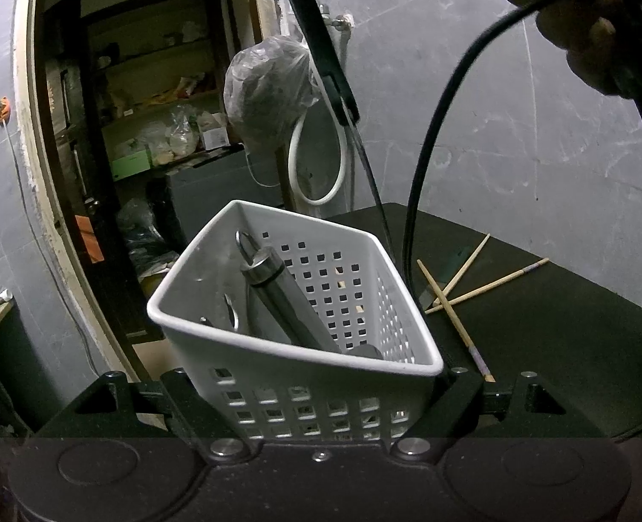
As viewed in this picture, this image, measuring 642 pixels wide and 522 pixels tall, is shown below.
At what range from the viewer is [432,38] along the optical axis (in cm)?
44.4

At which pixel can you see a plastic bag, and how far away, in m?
[266,94], 0.629 m

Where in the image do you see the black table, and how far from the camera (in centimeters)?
(552, 346), 25.1 centimeters

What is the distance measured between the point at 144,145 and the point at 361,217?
65.92 inches

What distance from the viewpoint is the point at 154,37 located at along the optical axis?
1.414 meters

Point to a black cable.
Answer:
(428, 154)

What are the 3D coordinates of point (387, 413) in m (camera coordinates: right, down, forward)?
(0.021, 0.047, 0.089)

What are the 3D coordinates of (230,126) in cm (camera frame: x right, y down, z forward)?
(-54.7, -82.0, 175.9)

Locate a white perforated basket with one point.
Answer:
(274,368)

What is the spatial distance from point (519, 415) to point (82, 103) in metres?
1.747

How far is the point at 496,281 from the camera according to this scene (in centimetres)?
36.5

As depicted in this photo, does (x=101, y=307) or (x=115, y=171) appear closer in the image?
(x=101, y=307)

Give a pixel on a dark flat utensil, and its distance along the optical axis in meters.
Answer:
(447, 278), 0.395 meters

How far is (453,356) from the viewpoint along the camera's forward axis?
27.4 centimetres

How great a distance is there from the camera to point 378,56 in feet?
1.942

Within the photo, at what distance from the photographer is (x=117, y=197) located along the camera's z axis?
1.609 metres

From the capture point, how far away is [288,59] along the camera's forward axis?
610 mm

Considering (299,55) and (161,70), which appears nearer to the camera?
(299,55)

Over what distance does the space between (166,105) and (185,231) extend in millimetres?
1044

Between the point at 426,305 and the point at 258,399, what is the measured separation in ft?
0.992

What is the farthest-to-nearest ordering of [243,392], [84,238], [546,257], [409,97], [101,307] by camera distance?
[84,238], [101,307], [409,97], [546,257], [243,392]

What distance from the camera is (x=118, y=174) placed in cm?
154.9

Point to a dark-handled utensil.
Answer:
(283,299)
